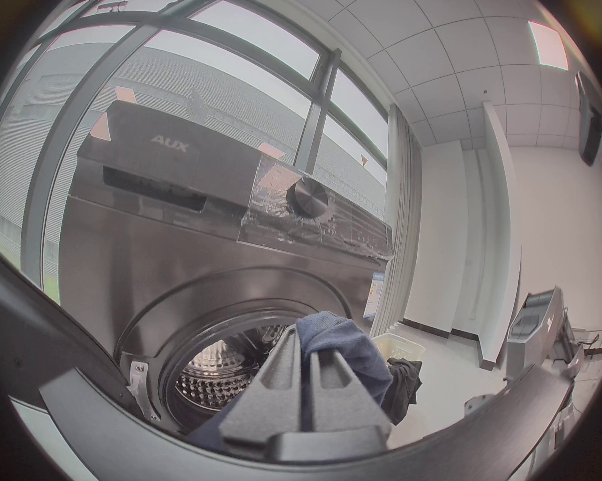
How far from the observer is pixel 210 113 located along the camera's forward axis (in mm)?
746

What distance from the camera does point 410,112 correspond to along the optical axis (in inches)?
66.34

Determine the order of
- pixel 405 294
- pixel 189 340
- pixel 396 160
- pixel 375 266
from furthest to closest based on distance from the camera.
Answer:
pixel 405 294
pixel 396 160
pixel 375 266
pixel 189 340

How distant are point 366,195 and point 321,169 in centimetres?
65.0

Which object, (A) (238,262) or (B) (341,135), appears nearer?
(A) (238,262)

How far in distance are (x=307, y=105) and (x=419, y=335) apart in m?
2.825

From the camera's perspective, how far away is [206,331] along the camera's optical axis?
17.3 centimetres

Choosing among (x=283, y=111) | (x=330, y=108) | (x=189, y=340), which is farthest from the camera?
(x=330, y=108)

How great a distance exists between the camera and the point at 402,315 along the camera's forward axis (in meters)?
1.965

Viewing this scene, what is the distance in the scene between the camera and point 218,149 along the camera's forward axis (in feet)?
0.537

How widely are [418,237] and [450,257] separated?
1.791 feet

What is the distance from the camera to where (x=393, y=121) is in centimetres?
167.4

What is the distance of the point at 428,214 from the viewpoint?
2079mm

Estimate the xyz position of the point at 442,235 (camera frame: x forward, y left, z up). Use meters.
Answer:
(1.872, -1.973, 0.066)

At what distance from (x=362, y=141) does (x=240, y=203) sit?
1.823m

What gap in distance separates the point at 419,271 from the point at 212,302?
2605 mm

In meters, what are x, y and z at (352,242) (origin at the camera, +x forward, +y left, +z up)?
(0.290, -0.093, -0.003)

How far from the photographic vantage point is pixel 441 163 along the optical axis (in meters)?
1.982

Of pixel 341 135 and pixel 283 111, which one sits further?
pixel 341 135

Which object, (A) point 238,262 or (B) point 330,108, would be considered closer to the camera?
(A) point 238,262

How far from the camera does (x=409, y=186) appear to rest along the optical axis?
6.005ft

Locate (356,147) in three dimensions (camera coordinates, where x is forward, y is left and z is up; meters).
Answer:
(1.494, -0.563, 0.943)

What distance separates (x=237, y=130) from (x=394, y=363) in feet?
4.673
